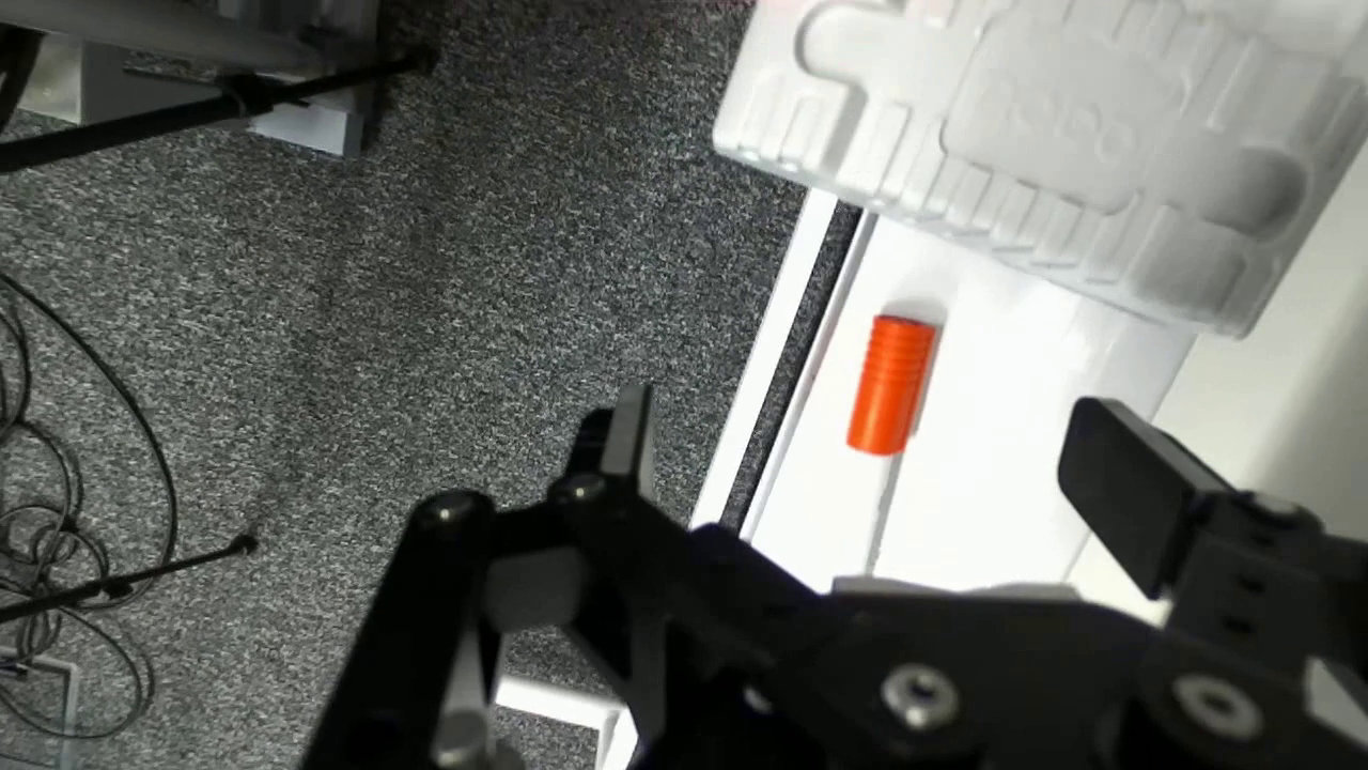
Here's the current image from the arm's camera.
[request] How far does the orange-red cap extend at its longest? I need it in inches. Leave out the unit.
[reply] 1.7
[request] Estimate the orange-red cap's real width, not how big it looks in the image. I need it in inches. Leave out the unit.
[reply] 0.7
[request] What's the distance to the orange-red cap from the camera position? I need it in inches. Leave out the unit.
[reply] 8.7
